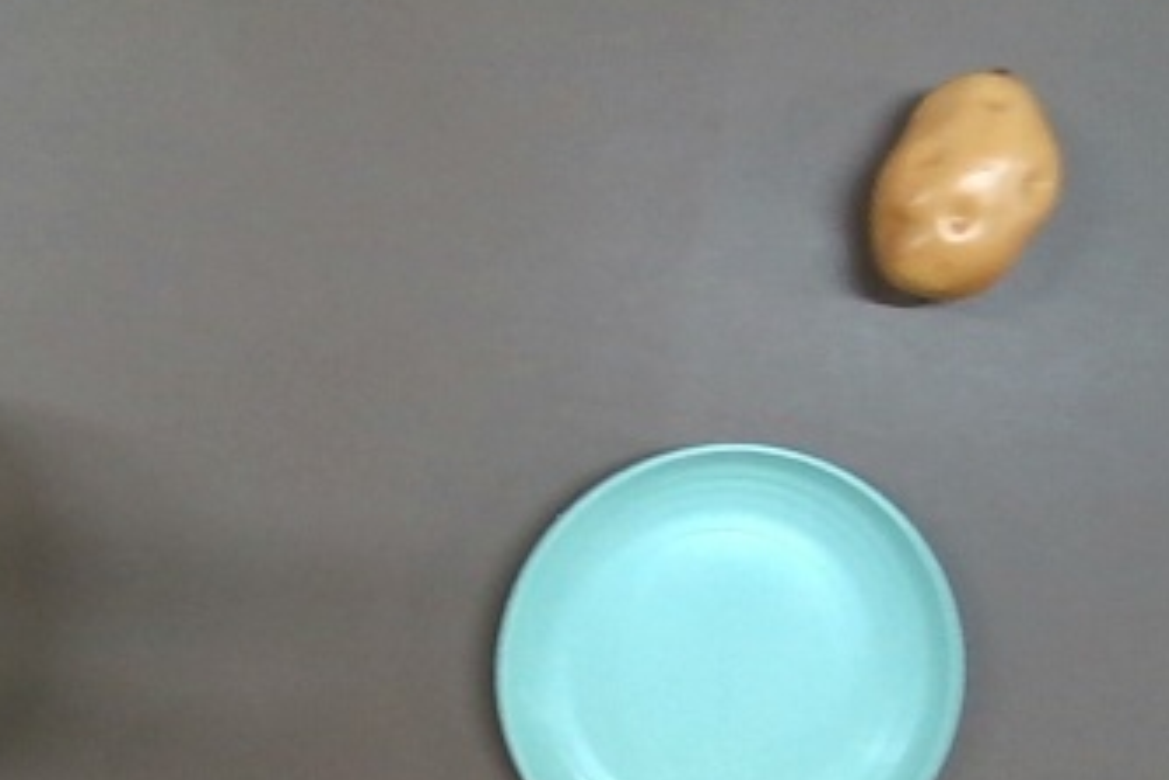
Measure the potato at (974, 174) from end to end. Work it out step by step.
Physical size ≈ 9.1 cm
Edges: (906, 291), (1027, 86)
Size in pixels = √((1027 − 906)² + (291 − 86)²) = 238 px
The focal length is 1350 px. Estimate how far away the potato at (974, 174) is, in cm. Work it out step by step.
Distance from the camera = focal length × physical size / size in pixels = 1350 × 9.1 / 238 = 51.6 cm
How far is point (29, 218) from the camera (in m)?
0.581
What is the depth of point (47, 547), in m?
0.599
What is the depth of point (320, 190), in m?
0.579
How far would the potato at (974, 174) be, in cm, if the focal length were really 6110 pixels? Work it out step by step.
Distance from the camera = focal length × physical size / size in pixels = 6110 × 9.1 / 238 = 233.6 cm
